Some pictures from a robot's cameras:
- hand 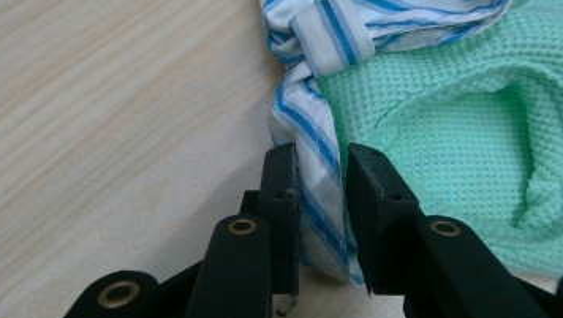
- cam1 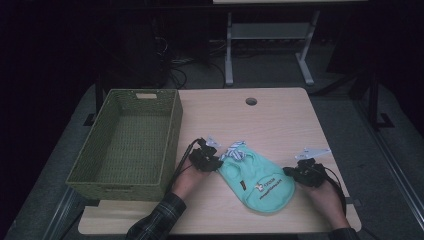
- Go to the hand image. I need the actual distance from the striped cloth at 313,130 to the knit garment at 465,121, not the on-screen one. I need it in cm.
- 5.2 centimeters
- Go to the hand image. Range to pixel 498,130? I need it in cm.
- 10.4 centimeters
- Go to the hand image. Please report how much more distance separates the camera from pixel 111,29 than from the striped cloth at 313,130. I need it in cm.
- 4.2 centimeters
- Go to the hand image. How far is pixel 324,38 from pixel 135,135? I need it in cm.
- 7.3 centimeters
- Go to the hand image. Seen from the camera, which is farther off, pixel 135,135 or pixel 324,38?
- pixel 135,135
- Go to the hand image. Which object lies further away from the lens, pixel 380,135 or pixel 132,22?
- pixel 132,22
